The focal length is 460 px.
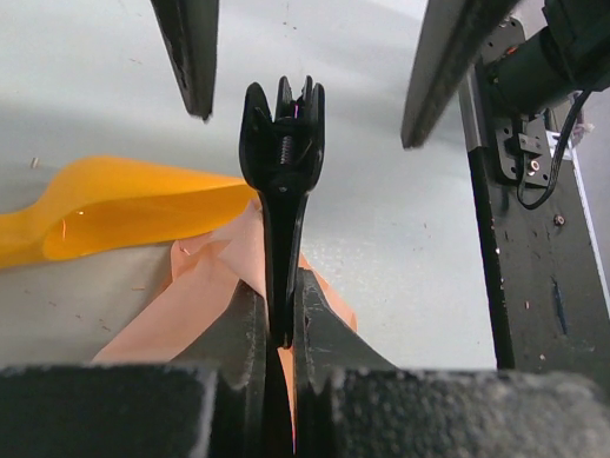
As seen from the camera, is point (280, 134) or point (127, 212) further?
point (127, 212)

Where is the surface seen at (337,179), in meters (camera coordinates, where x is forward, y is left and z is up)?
(0.349, -0.024, 0.038)

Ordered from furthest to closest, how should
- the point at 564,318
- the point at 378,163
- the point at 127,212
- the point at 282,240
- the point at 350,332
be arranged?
the point at 564,318
the point at 378,163
the point at 127,212
the point at 282,240
the point at 350,332

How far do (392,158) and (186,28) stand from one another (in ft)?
0.934

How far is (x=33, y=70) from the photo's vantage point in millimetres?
278

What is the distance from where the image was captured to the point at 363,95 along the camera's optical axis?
0.385 m

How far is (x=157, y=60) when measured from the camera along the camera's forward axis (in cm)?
31.5

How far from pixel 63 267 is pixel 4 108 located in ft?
0.341

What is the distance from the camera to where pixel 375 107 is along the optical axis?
387mm

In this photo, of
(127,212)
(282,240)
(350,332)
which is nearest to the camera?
(350,332)

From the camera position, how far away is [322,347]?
0.284 feet

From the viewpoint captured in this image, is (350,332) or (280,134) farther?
(280,134)

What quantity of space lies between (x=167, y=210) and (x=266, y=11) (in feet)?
0.691

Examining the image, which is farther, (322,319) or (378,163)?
(378,163)

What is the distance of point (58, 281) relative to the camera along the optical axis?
0.824 feet

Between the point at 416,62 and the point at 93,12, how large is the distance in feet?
0.872

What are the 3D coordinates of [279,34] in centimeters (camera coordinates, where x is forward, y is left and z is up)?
(36.7, 2.1, 15.7)

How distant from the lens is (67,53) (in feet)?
0.952

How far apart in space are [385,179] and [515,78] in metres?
0.167

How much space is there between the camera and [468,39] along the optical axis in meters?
0.106

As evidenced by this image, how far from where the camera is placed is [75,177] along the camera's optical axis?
225 mm

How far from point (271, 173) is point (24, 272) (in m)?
0.193

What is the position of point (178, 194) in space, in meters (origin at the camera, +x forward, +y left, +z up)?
(0.234, 0.065, 0.018)
